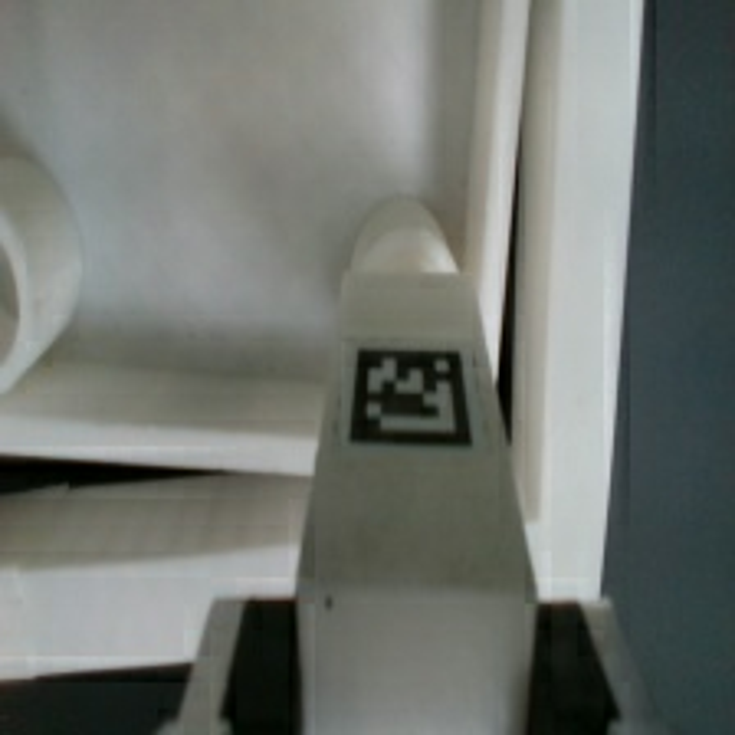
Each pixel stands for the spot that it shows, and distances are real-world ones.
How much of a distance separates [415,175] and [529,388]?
49 mm

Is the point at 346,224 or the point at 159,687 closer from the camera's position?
the point at 346,224

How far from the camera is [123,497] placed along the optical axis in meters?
0.158

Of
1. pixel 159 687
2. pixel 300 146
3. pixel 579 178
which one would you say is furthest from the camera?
pixel 159 687

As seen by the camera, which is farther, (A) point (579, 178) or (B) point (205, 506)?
(B) point (205, 506)

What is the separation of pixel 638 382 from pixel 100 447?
0.549ft

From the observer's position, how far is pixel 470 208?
15.5 centimetres

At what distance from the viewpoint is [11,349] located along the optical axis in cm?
14.2

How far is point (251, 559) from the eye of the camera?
0.486 feet

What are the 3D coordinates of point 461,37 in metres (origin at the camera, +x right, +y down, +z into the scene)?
(0.025, -0.053, 0.150)

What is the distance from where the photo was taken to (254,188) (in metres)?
0.155

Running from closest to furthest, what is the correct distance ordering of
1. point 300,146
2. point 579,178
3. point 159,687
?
point 579,178 → point 300,146 → point 159,687

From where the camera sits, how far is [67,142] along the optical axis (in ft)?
0.491

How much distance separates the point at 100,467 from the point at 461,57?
13.2 centimetres

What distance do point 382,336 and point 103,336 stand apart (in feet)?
0.347

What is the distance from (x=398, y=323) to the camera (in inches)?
3.83

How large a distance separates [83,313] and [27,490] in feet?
0.125

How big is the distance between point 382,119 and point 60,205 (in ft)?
0.307

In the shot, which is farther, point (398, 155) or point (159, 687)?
point (159, 687)

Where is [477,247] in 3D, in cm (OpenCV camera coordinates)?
(2.9, -1.8, 14.6)

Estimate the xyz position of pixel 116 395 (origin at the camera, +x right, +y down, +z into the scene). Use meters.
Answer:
(-0.074, 0.005, 0.149)

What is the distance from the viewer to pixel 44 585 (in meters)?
0.146

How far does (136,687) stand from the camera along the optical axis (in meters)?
0.187
